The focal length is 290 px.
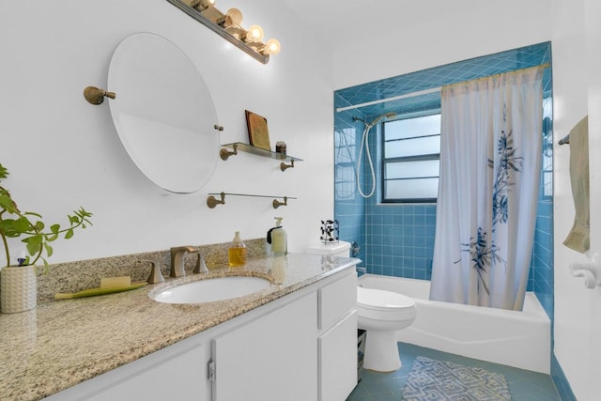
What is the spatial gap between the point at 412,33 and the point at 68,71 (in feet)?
7.69

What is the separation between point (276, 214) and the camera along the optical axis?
1923 millimetres

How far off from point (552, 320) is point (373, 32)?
242cm

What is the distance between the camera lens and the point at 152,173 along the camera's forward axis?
1164 mm

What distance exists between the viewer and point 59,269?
90 centimetres

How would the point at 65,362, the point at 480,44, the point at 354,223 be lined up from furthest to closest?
1. the point at 354,223
2. the point at 480,44
3. the point at 65,362

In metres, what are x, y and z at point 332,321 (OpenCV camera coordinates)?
(0.15, 0.57, 1.38)

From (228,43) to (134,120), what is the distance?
76 cm

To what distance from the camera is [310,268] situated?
4.52ft

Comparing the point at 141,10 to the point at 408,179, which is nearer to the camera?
the point at 141,10

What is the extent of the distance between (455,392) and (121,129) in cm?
217

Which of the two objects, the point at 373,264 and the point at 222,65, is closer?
the point at 222,65

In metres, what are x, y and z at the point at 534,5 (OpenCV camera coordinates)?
(1.53, -1.27, 1.90)

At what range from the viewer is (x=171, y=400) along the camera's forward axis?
0.64 meters

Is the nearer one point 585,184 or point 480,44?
point 585,184

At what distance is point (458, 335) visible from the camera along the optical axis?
2.11 metres

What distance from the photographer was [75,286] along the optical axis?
0.94 meters

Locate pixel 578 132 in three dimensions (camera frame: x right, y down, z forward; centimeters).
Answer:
(115, -28, 120)

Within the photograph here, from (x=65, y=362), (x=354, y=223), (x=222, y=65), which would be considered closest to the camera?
(x=65, y=362)

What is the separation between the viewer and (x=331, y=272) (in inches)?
51.7

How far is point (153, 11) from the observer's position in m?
1.23

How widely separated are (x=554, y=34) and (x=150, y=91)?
7.66 ft

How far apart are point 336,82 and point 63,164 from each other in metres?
2.27
